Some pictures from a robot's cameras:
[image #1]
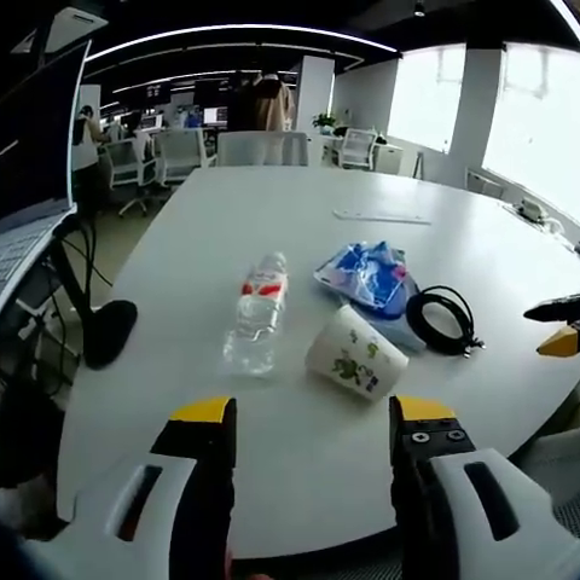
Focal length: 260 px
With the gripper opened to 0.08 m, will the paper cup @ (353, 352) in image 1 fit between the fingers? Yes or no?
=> yes
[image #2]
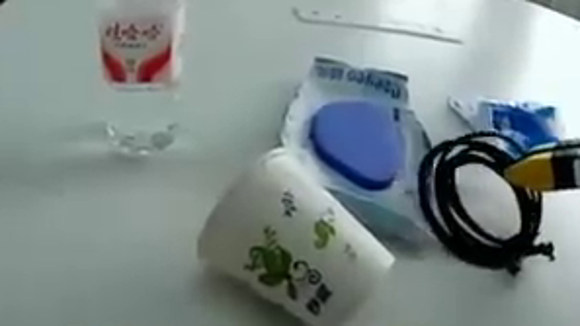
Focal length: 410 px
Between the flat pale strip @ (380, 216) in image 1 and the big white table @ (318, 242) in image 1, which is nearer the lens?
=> big white table
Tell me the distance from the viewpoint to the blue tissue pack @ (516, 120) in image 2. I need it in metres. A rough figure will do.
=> 0.39
